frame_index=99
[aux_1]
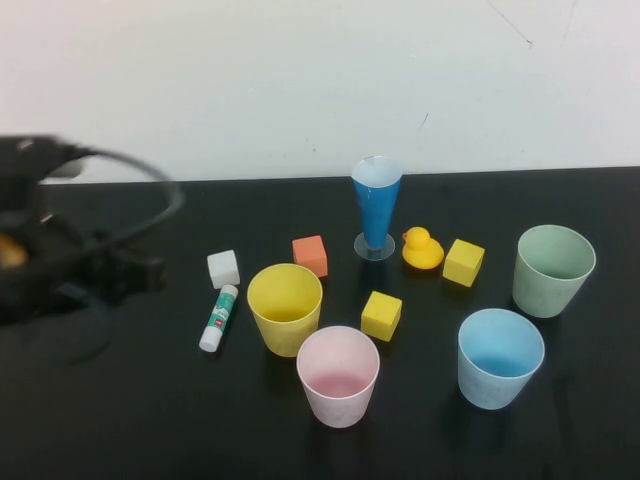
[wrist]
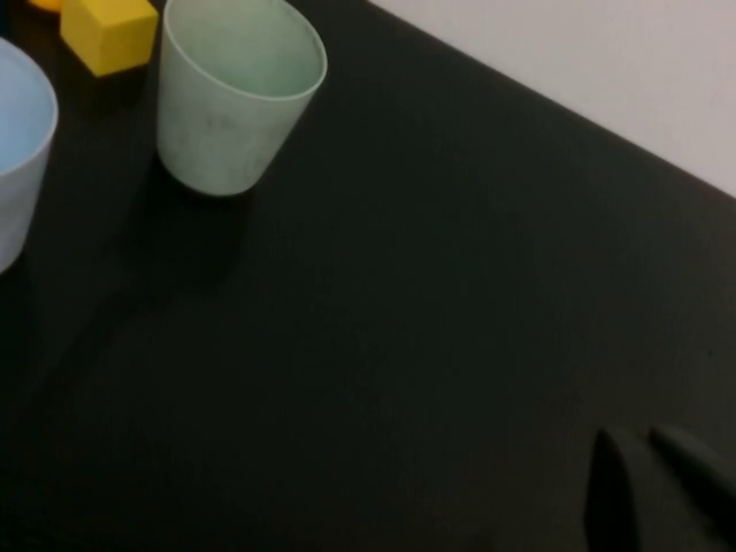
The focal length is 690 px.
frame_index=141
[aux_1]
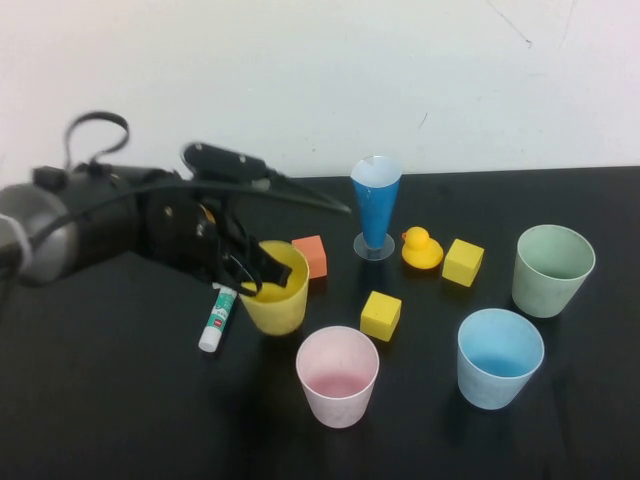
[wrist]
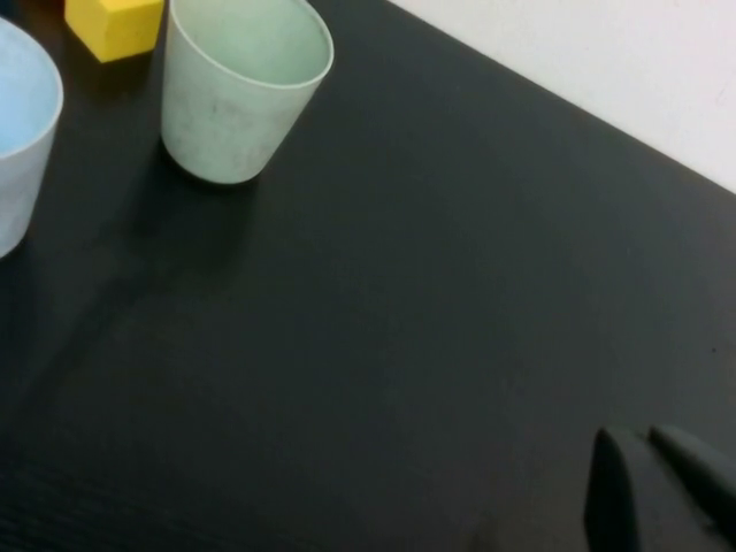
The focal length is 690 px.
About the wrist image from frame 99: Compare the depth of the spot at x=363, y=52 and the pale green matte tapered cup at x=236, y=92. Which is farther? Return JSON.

{"estimate": "spot at x=363, y=52"}

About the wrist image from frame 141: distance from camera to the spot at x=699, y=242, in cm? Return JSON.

{"estimate_cm": 56.7}

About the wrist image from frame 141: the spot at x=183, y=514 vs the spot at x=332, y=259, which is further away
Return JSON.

{"estimate": "spot at x=332, y=259"}

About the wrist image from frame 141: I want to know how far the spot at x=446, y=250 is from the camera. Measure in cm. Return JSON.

{"estimate_cm": 43.8}

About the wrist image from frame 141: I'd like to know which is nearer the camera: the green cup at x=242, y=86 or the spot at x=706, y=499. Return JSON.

{"estimate": "spot at x=706, y=499"}

